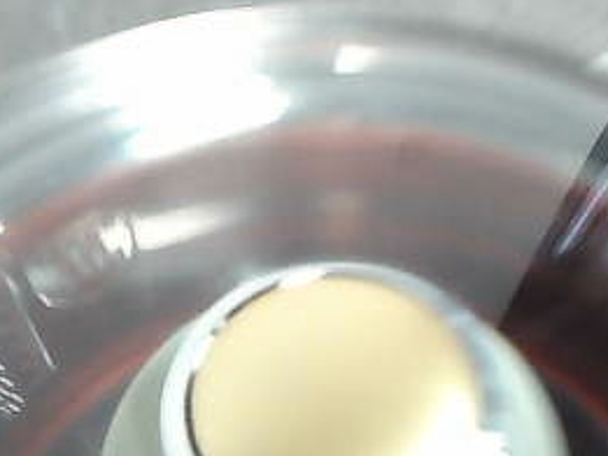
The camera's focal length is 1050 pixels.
(1) Tell which is farther away: the surface at x=115, y=431 or the surface at x=588, y=24.
Solution: surface at x=588, y=24
(2) the surface at x=371, y=443 or the surface at x=504, y=173 nearer to camera
Solution: surface at x=371, y=443
(3) Who's closer to the camera, the surface at x=534, y=415 or the surface at x=401, y=436?
Solution: surface at x=401, y=436
(4) Depth of the surface at x=443, y=303 from the viewer? I need it in centimetres.
Solution: 15.7
(5) What's the distance between the surface at x=534, y=415 and the surface at x=504, y=173? I need it in centimetres.
Solution: 10.0
(6) So how far is the surface at x=443, y=303 from the surface at x=115, y=431? I need it in centimetres.
Solution: 5.9
